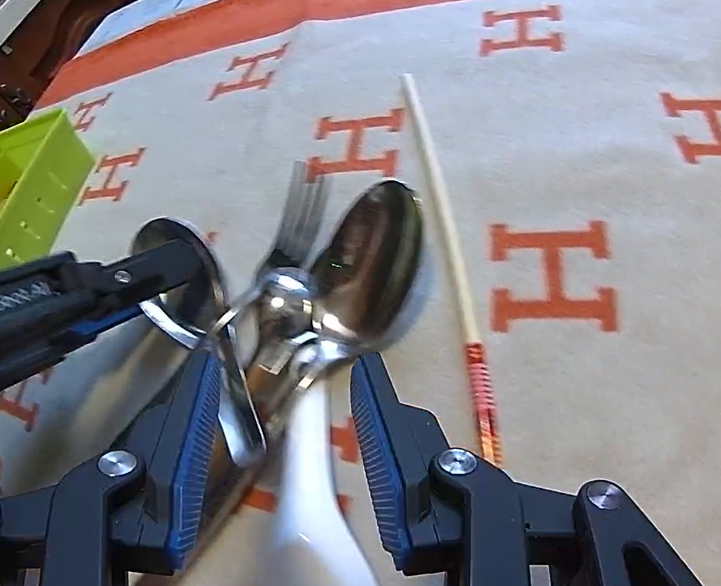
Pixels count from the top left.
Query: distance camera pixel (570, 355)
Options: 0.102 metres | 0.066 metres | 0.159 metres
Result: 0.159 metres
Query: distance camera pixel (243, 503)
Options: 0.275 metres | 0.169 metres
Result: 0.169 metres
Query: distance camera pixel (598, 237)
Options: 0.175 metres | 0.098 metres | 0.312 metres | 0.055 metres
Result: 0.175 metres
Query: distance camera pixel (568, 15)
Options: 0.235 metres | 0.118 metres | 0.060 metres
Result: 0.235 metres
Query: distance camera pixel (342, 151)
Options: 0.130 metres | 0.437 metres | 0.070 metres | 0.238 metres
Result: 0.238 metres
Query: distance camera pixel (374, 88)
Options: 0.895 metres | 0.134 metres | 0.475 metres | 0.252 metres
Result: 0.252 metres
